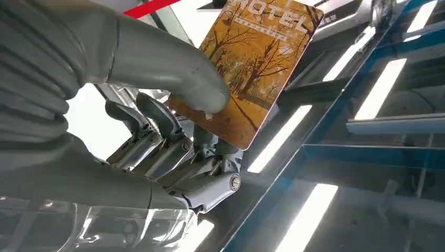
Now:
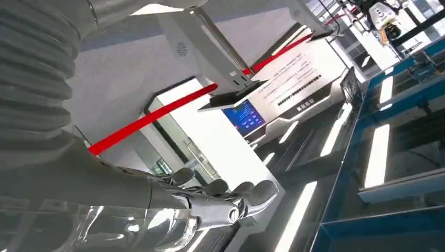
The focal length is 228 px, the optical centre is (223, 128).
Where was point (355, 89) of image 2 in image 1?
[387, 10]
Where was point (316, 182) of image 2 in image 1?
[311, 105]
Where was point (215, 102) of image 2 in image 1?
[220, 3]
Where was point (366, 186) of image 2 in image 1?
[355, 118]
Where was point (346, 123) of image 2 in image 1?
[361, 50]
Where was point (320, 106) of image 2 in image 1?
[340, 25]
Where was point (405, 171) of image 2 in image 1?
[400, 109]
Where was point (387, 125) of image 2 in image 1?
[404, 60]
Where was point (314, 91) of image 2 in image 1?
[340, 5]
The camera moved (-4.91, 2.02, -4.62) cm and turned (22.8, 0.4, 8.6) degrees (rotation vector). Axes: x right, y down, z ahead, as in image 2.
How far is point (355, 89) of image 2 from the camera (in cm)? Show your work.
Match in image 1: (387, 10)
Lens distortion: small
Corrected for the turn = (387, 10) rotated by (-22.8, -0.4, -8.6) degrees = (354, 91)
Parallax in y = 91 - 89 = 2 px, too small to triangulate
Estimated depth ~ 470.4 cm
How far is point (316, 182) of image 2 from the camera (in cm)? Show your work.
Match in image 1: (311, 105)
Lens distortion: small
Corrected for the turn = (311, 105) rotated by (-22.8, -0.4, -8.6) degrees = (314, 184)
Parallax in x = 314 - 316 = -2 px, too small to triangulate
Estimated depth ~ 333.6 cm
